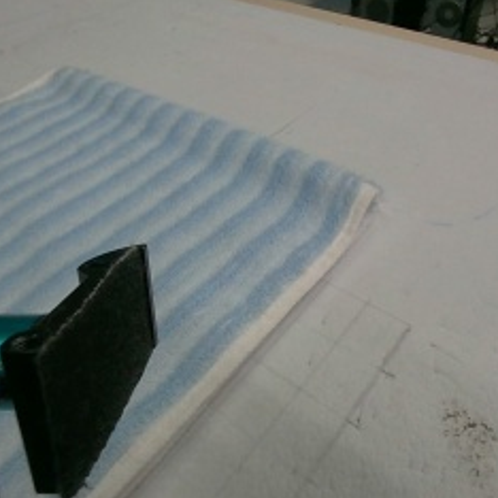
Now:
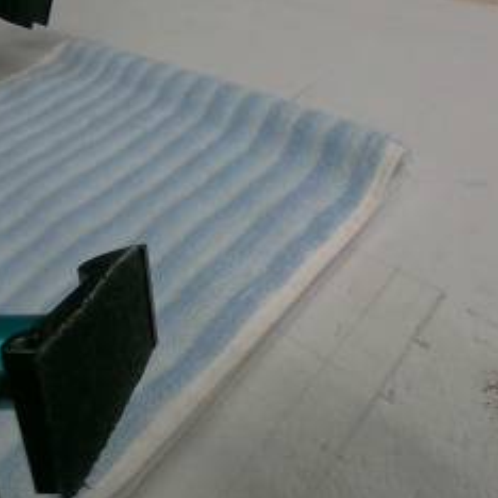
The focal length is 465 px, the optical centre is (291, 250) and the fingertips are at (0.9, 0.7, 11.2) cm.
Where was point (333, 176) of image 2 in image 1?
[310, 212]
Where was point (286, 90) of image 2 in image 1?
[267, 127]
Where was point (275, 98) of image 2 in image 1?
[258, 135]
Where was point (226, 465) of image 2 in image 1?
[202, 487]
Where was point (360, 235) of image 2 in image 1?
[334, 269]
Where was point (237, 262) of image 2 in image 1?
[217, 293]
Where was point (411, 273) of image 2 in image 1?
[380, 307]
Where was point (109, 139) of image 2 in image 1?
[96, 167]
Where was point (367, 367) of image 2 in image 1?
[336, 395]
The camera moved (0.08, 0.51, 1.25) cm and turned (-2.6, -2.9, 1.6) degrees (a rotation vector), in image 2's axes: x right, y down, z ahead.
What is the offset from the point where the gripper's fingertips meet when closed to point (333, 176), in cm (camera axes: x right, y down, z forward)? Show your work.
Same point in image 1: (310, 212)
Lens distortion: small
Corrected for the turn = (310, 212) rotated by (2.6, 2.9, -1.6) degrees = (332, 190)
Shift in y = 190 - 176 = 14 px
Pixels from centre = 190 - 250 = -60 px
Depth = (focal length * move down - pixels from centre * move ahead) / shift = (465 * 0.51 - (-60) * 1.25) / 14 = (237.15 - (-75)) / 14 = 312.15 / 14 = 22.3 cm
Right of the camera = (x - centre x) * depth / focal length = (333 - 291) * 22.3 / 465 = 2.0 cm
Down from the camera = (y - centre y) * depth / focal length = (176 - 250) * 22.3 / 465 = -3.5 cm
From the fingertips = (right, down, depth) - fingertips = (2.0, -3.5, 22.3) - (0.9, 0.7, 11.2) = (1.1, -4.2, 11.1) cm
Between the fingers? no
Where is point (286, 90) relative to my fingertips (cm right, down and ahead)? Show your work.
Same point in image 1: (267, 127)
Lens distortion: small
Corrected for the turn = (267, 127) rotated by (2.6, 2.9, -1.6) degrees = (287, 105)
Shift in y = 105 - 90 = 15 px
Pixels from centre = 105 - 250 = -145 px
Depth = (focal length * move down - pixels from centre * move ahead) / shift = (465 * 0.51 - (-145) * 1.25) / 15 = (237.15 - (-181.25)) / 15 = 418.4 / 15 = 27.9 cm
Right of the camera = (x - centre x) * depth / focal length = (286 - 291) * 27.9 / 465 = -0.3 cm
Down from the camera = (y - centre y) * depth / focal length = (90 - 250) * 27.9 / 465 = -9.6 cm
From the fingertips = (right, down, depth) - fingertips = (-0.3, -9.6, 27.9) - (0.9, 0.7, 11.2) = (-1.2, -10.3, 16.7) cm
Between the fingers? no
